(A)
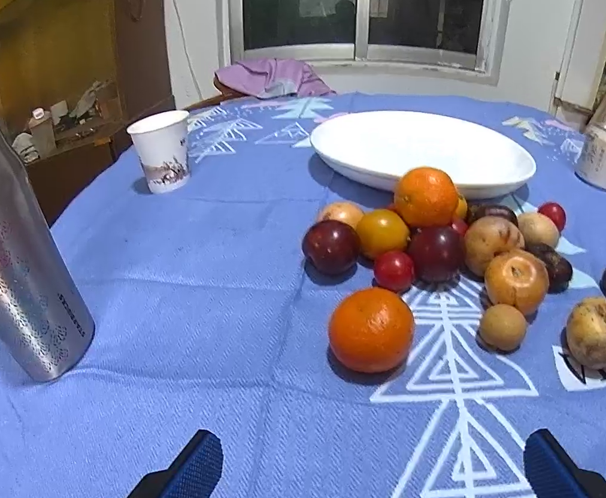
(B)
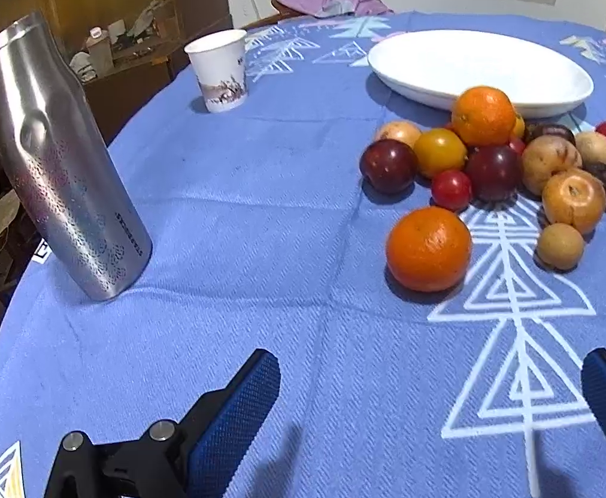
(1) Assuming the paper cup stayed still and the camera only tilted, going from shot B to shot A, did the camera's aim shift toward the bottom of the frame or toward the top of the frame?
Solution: Toward the top of the frame
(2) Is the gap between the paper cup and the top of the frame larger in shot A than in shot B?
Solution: Yes
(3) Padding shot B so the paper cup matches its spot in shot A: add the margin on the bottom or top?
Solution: Top
